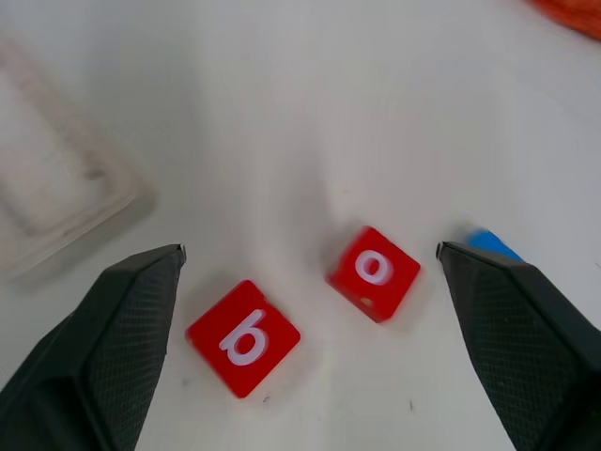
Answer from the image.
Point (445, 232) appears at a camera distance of 18 centimetres.
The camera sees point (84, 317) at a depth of 6 centimetres.
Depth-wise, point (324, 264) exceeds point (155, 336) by 8 centimetres.
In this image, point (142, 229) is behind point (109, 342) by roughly 9 centimetres.
